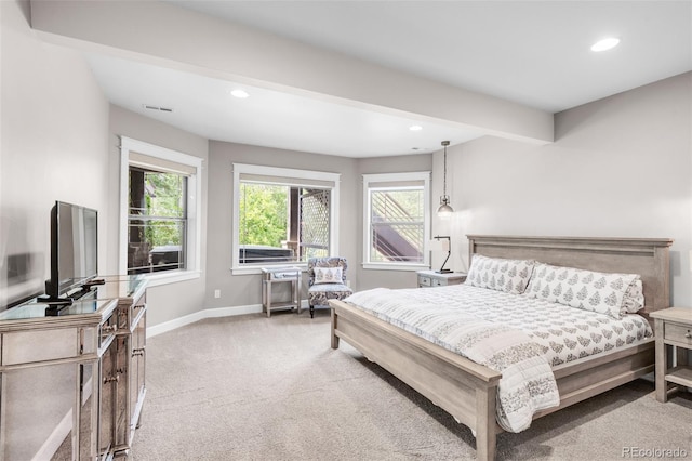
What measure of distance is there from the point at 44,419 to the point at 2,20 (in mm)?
1964

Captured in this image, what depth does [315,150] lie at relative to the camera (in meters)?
5.59

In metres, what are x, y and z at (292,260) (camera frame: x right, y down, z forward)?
(-0.90, 0.50, 5.82)

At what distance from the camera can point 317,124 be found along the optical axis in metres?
4.23

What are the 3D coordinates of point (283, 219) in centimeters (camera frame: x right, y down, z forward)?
(-103, -19, 576)

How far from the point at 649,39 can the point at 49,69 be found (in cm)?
393

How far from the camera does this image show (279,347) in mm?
3762

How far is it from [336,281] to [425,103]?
313 cm

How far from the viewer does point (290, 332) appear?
431cm

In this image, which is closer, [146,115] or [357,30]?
[357,30]

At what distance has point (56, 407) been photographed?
1892 millimetres

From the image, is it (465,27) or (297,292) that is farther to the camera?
(297,292)

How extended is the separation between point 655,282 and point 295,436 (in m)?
3.16

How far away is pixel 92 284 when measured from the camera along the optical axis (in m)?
2.26

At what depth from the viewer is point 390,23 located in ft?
7.22

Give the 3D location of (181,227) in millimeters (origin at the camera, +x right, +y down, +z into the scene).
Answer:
(-2273, -37, 4770)

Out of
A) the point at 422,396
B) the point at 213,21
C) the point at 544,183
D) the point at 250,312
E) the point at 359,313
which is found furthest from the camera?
the point at 250,312

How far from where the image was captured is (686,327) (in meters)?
2.51

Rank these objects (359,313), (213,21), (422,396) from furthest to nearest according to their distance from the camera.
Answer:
1. (359,313)
2. (422,396)
3. (213,21)

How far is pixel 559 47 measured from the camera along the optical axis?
246 centimetres

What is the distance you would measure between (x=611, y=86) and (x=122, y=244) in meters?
5.09

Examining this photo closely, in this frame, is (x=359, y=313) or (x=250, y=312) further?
(x=250, y=312)

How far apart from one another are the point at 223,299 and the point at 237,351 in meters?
1.61
